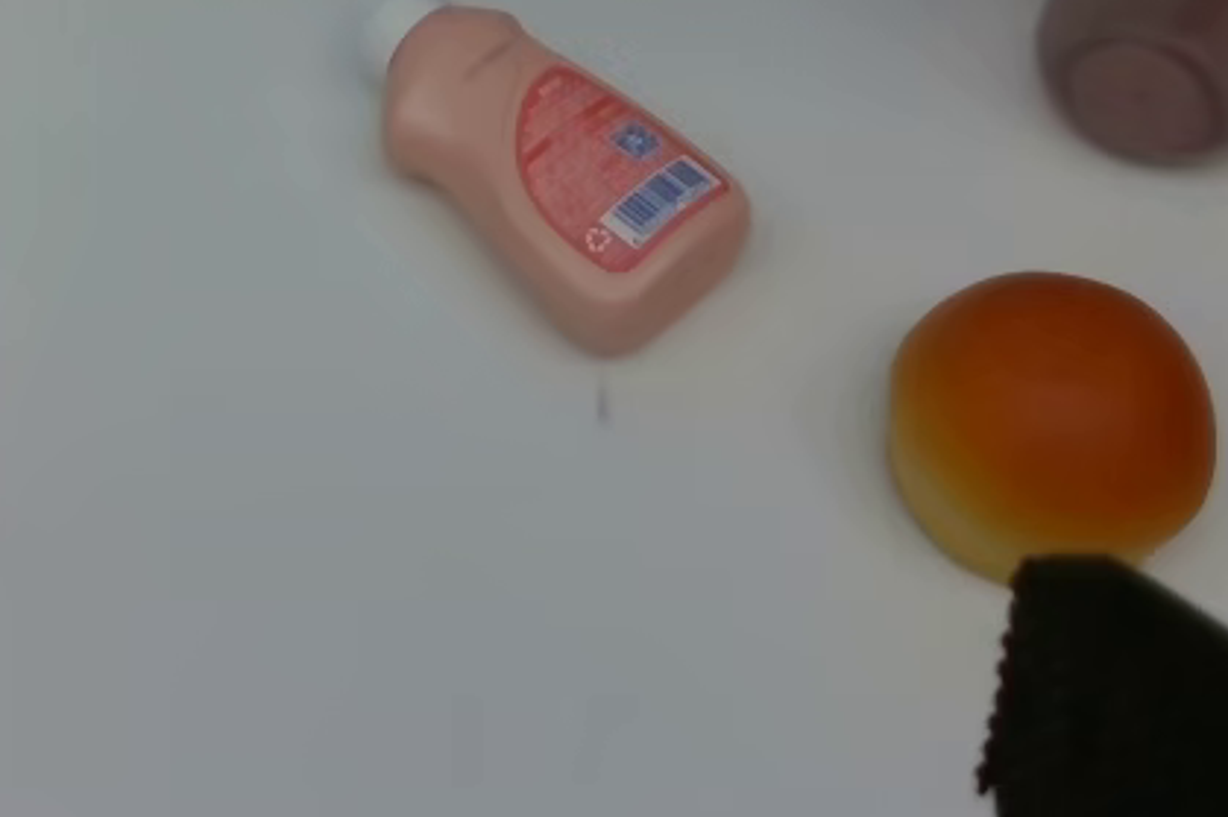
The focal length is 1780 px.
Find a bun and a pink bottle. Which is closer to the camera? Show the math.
Bun: pixel (1050, 405), depth ~ 36.5 cm
Pink bottle: pixel (596, 200), depth ~ 41.0 cm
Comparison: 36.5 < 41.0
Answer: bun
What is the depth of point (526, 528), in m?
0.396
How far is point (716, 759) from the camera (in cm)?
36.6
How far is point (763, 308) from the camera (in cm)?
43.1
